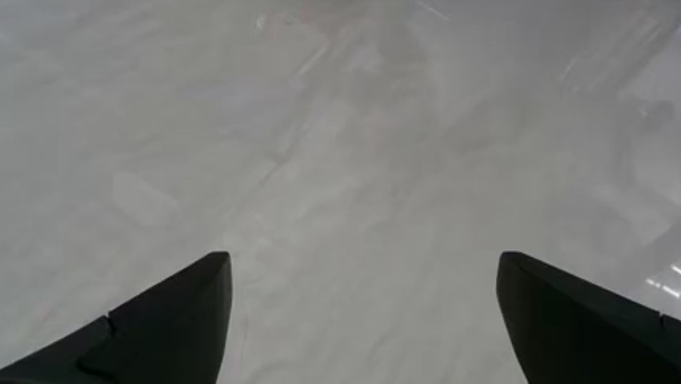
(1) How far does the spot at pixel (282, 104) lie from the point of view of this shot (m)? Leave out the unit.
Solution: 0.232
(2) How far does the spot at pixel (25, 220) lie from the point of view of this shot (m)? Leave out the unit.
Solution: 0.156
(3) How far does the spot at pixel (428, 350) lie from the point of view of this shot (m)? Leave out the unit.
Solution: 0.181
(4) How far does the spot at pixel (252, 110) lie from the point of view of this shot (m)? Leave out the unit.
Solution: 0.223
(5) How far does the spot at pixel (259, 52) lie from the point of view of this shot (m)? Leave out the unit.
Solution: 0.249
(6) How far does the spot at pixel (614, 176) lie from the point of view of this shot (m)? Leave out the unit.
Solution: 0.289
